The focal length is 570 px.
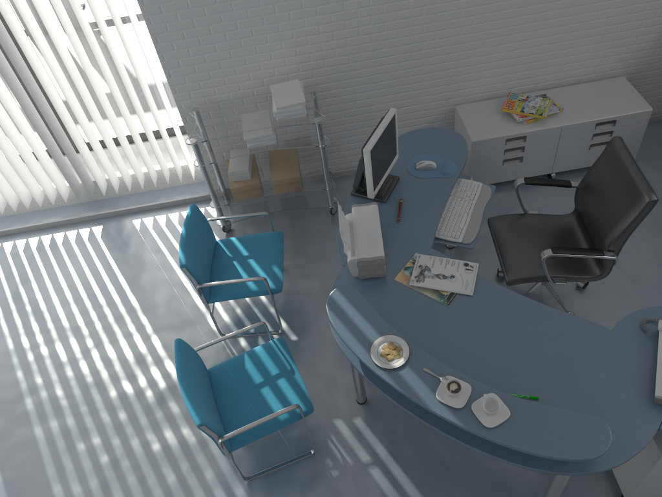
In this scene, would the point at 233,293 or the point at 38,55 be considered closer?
the point at 233,293

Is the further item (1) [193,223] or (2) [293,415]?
(1) [193,223]

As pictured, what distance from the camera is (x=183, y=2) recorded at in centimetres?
339

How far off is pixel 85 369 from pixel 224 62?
7.00 feet

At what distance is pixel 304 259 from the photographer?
3.96 metres

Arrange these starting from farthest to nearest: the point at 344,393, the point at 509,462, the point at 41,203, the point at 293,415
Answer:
the point at 41,203 > the point at 344,393 > the point at 293,415 > the point at 509,462

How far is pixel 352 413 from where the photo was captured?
10.4ft

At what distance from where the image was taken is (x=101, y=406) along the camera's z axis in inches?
133

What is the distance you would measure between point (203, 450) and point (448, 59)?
2.91 m

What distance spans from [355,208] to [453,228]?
54 centimetres

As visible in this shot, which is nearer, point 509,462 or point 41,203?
point 509,462

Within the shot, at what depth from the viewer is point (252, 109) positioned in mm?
3747

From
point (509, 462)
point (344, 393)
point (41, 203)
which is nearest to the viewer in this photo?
point (509, 462)

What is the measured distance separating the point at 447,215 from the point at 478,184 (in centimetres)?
31

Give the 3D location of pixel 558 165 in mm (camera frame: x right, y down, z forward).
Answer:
(1626, -594, 4103)

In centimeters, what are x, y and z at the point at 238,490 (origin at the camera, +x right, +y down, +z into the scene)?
(-48, 125, 296)

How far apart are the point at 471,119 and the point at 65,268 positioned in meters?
3.10

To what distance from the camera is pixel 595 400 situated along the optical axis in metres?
2.27

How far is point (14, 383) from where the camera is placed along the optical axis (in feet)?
11.7

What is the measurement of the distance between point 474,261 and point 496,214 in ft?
1.54

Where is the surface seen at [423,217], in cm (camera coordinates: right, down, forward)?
(49, -16, 304)

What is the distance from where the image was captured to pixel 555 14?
3.75 metres

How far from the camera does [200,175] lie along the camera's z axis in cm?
460
